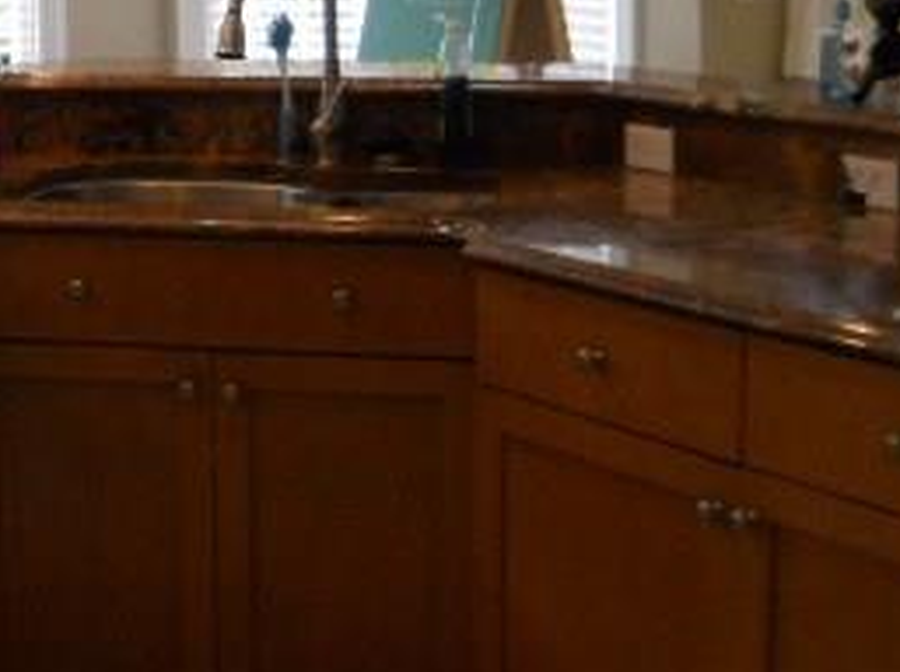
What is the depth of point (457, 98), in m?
3.824
